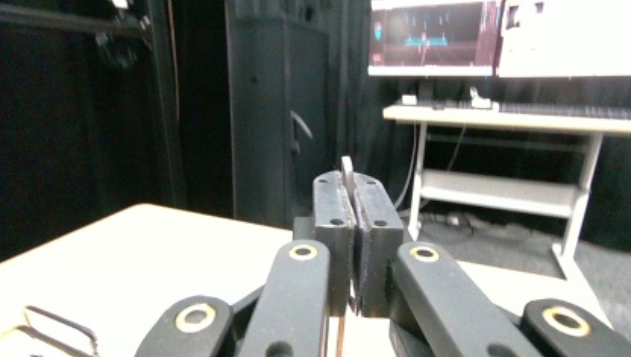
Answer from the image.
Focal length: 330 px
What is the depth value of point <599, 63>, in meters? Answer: 1.374
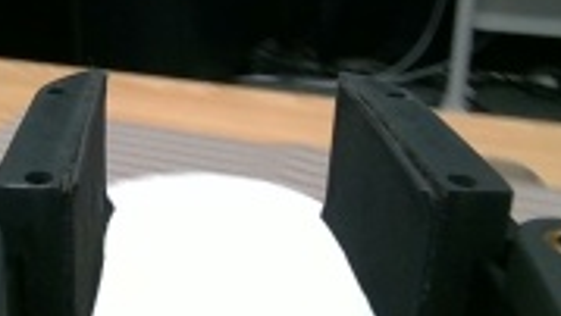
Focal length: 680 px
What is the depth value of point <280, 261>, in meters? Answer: 0.367
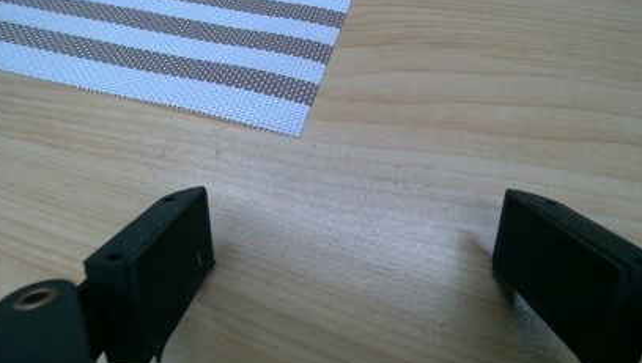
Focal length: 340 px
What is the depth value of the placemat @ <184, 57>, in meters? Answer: 0.140
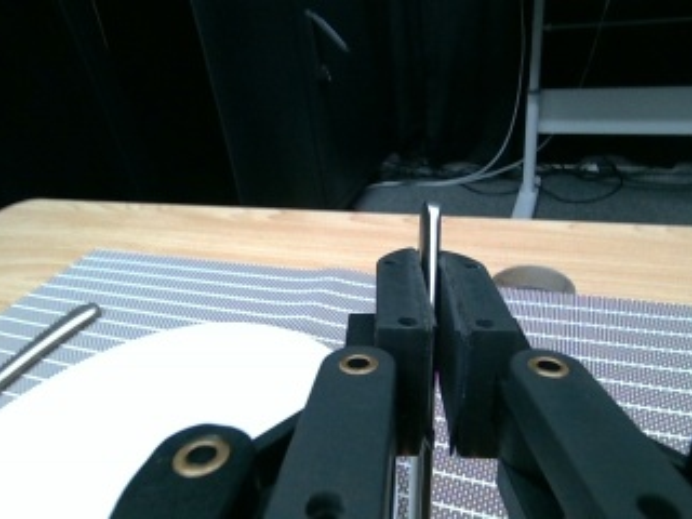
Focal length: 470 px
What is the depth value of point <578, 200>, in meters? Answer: 1.580
